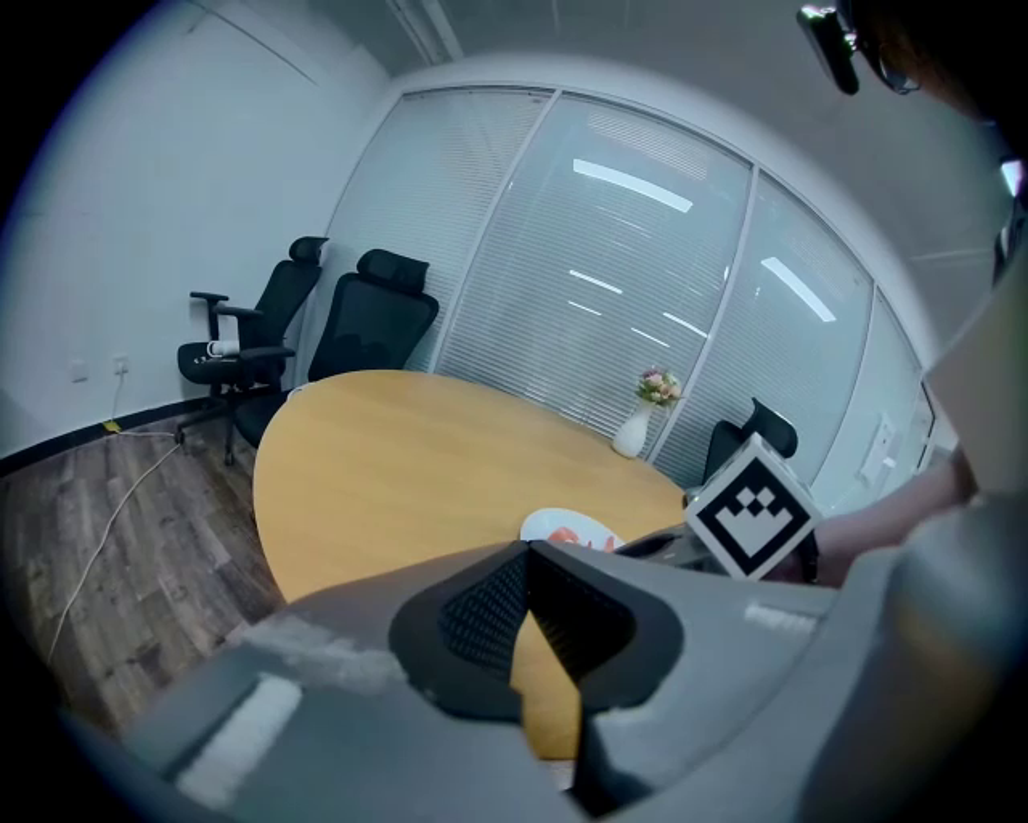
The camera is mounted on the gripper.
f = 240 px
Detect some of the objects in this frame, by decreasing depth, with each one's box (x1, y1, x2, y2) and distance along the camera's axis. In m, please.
black office chair: [236, 249, 439, 447], 0.920 m
white flower vase: [612, 400, 655, 458], 0.736 m
flower bouquet: [612, 368, 681, 458], 0.660 m
white plate: [520, 508, 625, 551], 0.264 m

